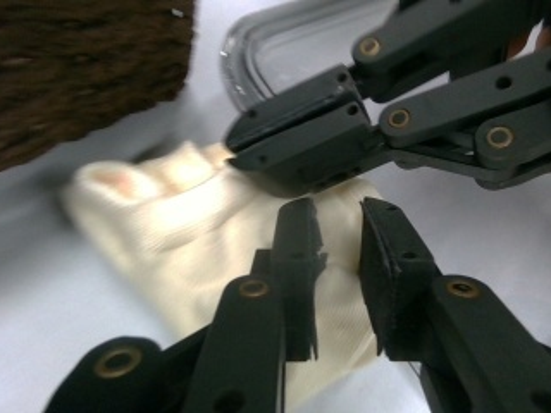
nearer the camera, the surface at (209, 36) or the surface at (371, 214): The surface at (371, 214)
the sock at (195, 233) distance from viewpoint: 9.2 cm
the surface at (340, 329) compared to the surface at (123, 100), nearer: The surface at (340, 329)
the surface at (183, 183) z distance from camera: 9.6 cm
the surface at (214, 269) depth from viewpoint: 9.3 cm
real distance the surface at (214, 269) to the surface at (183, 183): 2.3 cm
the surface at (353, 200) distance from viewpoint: 10.0 cm
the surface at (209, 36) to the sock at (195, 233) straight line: 9.8 cm
